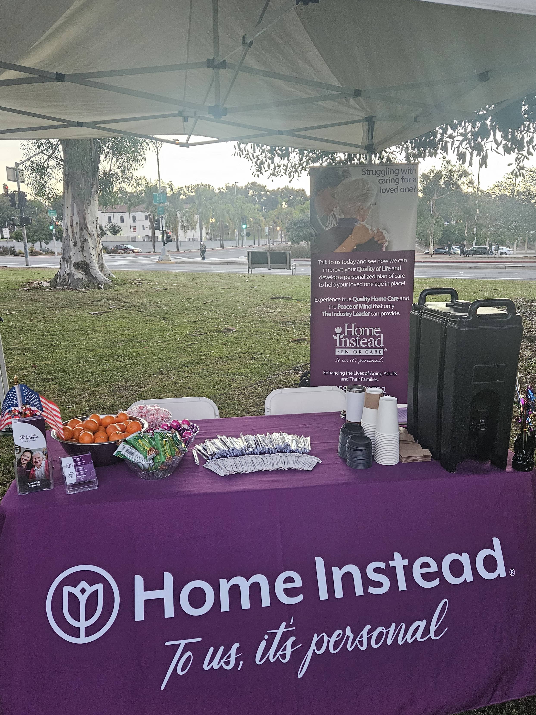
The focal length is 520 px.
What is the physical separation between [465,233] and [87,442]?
155 feet

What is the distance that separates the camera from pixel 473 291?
44.2 ft

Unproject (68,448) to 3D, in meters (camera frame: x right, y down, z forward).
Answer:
(-0.77, 0.35, 1.99)

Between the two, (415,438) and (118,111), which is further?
(118,111)

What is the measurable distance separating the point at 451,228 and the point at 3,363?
4605cm

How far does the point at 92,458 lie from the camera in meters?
1.93

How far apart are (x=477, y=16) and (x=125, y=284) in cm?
1508

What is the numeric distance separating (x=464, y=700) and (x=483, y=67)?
11.2ft

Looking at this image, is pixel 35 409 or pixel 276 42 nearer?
pixel 35 409

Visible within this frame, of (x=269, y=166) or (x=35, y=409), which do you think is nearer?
(x=35, y=409)

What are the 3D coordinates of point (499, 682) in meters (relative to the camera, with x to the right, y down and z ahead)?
(0.85, 1.19, 1.86)

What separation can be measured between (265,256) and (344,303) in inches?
655

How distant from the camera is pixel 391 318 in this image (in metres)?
4.44

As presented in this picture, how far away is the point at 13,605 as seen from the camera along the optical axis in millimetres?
1642

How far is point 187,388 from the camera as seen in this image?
20.8 ft

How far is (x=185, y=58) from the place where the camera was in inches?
140

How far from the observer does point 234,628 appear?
1.72 m

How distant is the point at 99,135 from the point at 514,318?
13.6ft

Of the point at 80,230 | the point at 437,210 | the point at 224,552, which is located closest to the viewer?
the point at 224,552

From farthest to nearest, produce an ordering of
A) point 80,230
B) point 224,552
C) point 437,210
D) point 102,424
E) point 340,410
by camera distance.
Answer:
point 437,210 > point 80,230 > point 340,410 > point 102,424 > point 224,552

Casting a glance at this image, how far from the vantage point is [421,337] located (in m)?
2.12

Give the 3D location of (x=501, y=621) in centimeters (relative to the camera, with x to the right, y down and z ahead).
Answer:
(85, 96, 186)

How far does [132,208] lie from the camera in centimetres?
7912
